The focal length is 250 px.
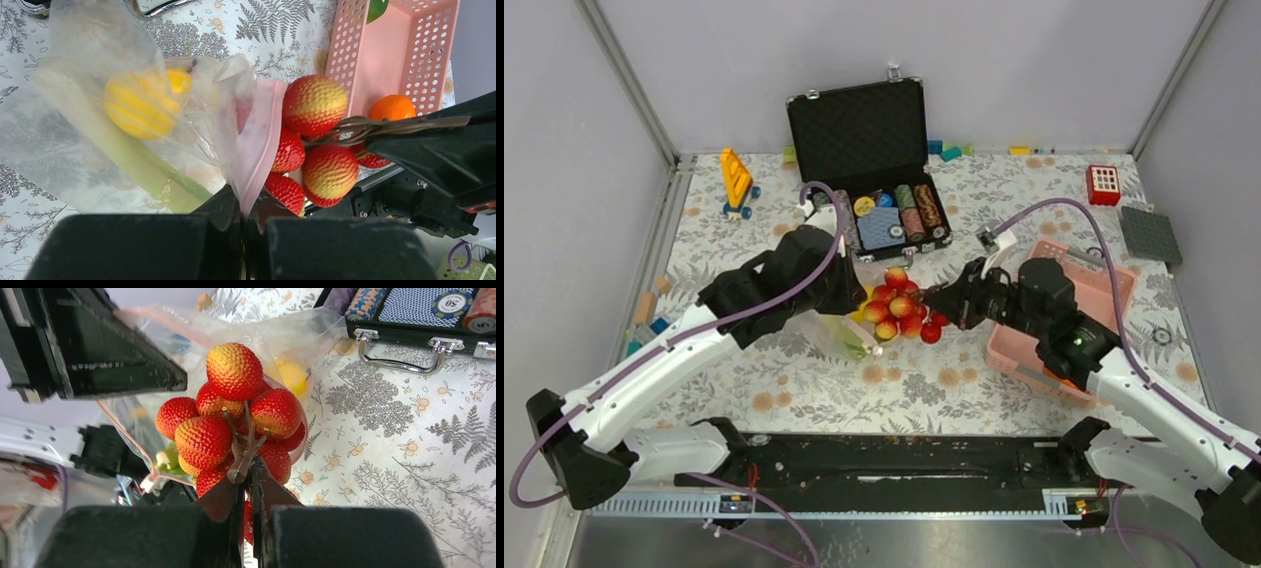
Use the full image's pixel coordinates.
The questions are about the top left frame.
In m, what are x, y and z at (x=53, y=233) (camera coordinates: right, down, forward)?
(-0.026, 0.012, 0.033)

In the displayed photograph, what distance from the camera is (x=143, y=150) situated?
12.04 inches

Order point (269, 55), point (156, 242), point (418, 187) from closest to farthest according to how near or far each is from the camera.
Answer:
point (156, 242) → point (269, 55) → point (418, 187)

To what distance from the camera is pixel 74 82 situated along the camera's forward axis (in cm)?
28.5

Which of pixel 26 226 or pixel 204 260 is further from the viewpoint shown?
pixel 26 226

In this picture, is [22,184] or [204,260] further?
[22,184]

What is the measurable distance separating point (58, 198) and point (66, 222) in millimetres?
338

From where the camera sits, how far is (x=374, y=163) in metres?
0.194

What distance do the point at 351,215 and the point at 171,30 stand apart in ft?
1.457

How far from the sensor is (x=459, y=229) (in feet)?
1.225

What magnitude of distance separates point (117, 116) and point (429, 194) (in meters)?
0.482

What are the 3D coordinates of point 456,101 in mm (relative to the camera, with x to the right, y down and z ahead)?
(535, -106, 641)

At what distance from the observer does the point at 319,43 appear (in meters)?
0.433

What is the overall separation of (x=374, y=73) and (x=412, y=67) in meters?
0.086

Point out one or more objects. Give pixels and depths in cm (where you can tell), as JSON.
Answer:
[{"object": "pale-green celery stalk", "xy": [117, 149]}, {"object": "pink zipper", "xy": [261, 140]}, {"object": "clear zip-top bag", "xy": [77, 53]}, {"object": "yellow lemon", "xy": [140, 98], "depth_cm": 28.7}]

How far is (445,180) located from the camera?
18.4 cm

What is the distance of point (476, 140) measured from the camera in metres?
0.150

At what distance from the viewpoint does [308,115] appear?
0.491 feet
